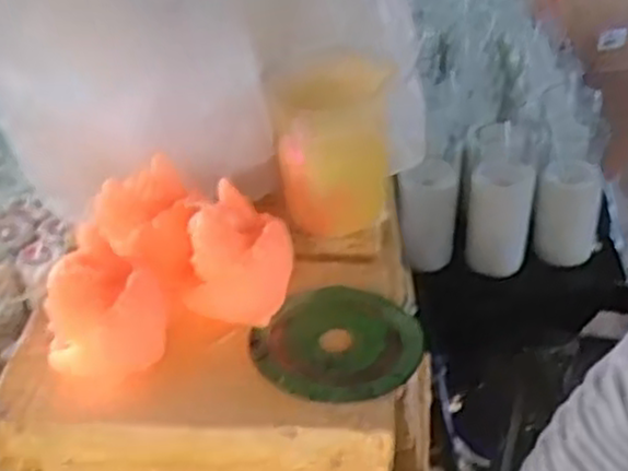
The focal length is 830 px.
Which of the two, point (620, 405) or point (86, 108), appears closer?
point (620, 405)

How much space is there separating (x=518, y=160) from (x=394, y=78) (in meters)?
0.519

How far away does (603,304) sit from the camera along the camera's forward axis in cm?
101.1

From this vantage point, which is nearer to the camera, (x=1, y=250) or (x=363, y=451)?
(x=363, y=451)

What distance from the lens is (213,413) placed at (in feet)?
1.362

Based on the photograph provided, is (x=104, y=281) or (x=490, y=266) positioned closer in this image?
(x=104, y=281)

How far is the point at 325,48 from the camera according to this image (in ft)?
1.688

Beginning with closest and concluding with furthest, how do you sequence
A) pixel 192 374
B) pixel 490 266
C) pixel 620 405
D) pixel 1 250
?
1. pixel 620 405
2. pixel 192 374
3. pixel 1 250
4. pixel 490 266

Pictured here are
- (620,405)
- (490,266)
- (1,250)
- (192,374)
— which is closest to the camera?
(620,405)

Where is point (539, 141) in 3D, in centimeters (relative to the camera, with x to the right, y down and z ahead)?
(26.7, -11.0, 99.9)

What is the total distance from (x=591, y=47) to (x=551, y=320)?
151.1 centimetres

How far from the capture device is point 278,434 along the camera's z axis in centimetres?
40.6

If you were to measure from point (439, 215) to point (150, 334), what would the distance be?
0.582 meters

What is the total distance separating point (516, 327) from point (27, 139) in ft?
2.244

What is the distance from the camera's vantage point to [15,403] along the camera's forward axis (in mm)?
415

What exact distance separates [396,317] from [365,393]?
6.6cm

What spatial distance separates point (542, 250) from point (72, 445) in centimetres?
72.3

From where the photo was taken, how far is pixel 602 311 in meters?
1.021

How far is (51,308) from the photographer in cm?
39.0

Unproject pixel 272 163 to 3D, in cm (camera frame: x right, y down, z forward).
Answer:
(-2.7, -4.6, 54.5)

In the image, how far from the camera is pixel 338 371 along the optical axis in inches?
17.23

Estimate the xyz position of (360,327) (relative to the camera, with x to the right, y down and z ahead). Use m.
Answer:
(0.026, 0.052, 0.468)

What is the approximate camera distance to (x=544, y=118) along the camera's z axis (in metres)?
0.996
